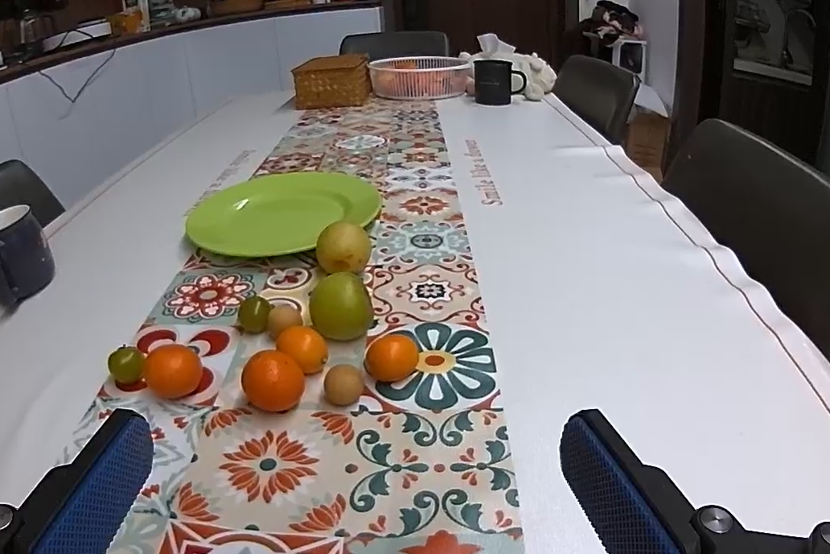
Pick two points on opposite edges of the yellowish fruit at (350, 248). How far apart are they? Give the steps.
True size ≈ 4.8 cm
Opposite edges: (316, 248), (371, 248)
Apparent size = 371 − 316 = 55 px
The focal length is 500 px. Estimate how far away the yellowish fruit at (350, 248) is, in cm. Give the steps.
Depth = focal length × true size / apparent size = 500 × 4.8 / 55 = 43.6 cm
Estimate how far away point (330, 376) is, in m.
0.311
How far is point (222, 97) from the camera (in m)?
2.150
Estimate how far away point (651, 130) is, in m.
1.851
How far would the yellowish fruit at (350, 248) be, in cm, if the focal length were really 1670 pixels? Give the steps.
Depth = focal length × true size / apparent size = 1670 × 4.8 / 55 = 145.7 cm
